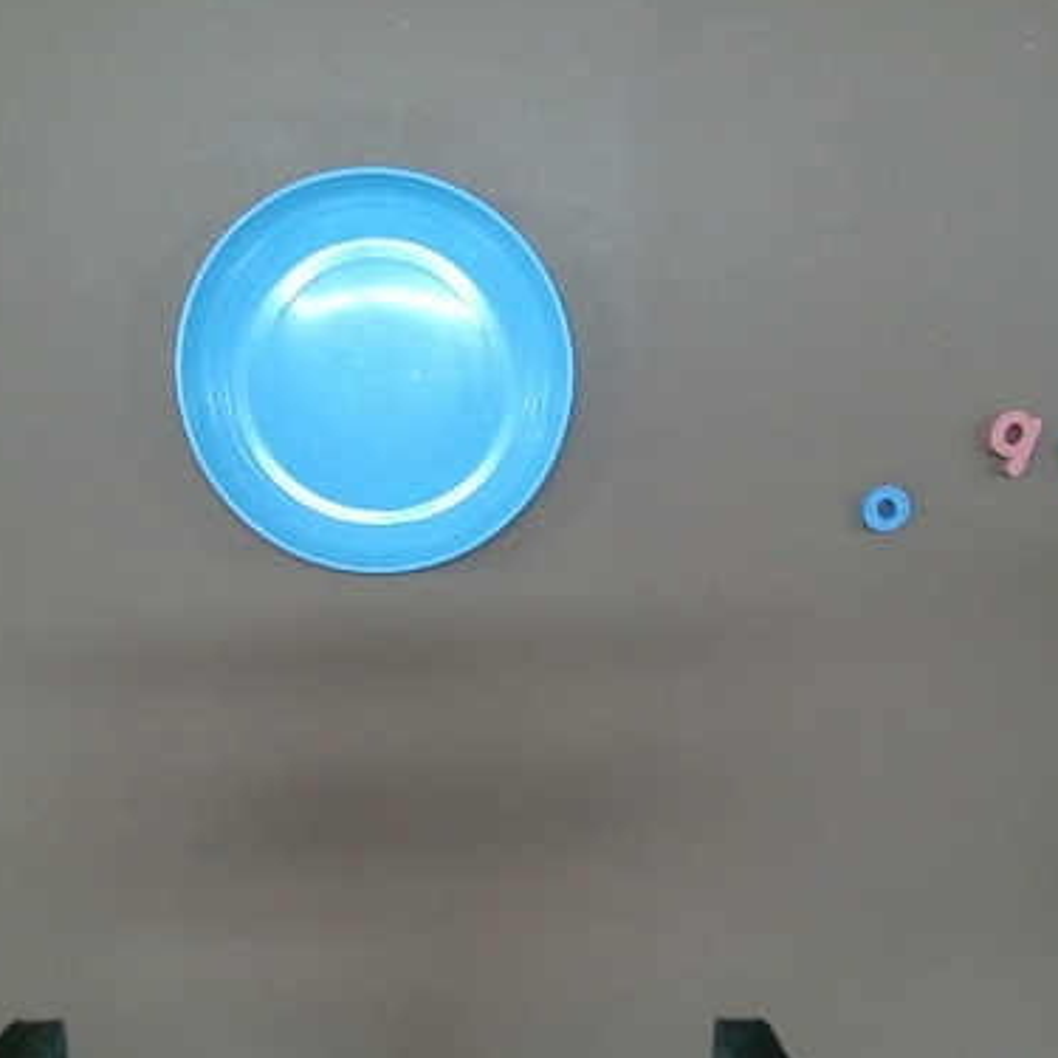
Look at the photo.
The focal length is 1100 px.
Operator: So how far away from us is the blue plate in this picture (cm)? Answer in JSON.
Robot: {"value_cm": 55.8}
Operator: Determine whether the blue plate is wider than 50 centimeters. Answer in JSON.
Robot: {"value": false}
